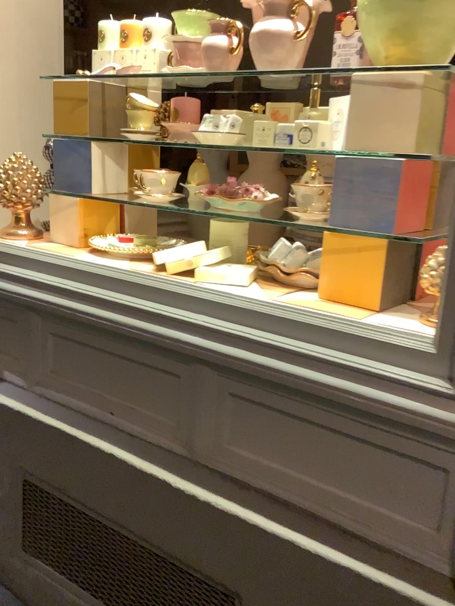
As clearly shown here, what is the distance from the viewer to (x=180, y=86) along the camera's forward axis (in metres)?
1.66

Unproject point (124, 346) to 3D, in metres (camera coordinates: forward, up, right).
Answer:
(1.34, -0.09, -0.22)

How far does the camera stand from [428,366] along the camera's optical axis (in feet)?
3.15

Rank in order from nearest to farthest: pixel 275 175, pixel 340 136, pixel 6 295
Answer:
1. pixel 340 136
2. pixel 6 295
3. pixel 275 175

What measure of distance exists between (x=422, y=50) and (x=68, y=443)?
1077 millimetres

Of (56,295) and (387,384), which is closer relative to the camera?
(387,384)

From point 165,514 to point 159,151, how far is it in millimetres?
1061

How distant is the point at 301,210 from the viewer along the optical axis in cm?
187

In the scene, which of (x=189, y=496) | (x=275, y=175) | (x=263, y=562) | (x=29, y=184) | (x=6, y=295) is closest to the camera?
(x=263, y=562)

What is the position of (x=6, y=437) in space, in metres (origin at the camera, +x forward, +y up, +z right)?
(1.53, -0.33, -0.54)

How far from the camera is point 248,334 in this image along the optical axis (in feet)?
3.74

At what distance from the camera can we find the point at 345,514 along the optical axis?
41.9 inches

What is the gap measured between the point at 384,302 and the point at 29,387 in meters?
0.89

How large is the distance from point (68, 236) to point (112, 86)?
0.43m

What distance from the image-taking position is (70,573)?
4.89 ft

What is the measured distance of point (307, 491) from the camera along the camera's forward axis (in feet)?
3.65

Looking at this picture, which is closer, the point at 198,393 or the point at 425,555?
the point at 425,555

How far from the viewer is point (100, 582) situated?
4.70 ft

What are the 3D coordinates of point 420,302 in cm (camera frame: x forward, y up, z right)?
(126, 0, 39)

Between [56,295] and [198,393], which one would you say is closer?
[198,393]

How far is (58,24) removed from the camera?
2001 millimetres

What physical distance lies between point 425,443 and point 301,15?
0.90m

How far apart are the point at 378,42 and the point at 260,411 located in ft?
2.40
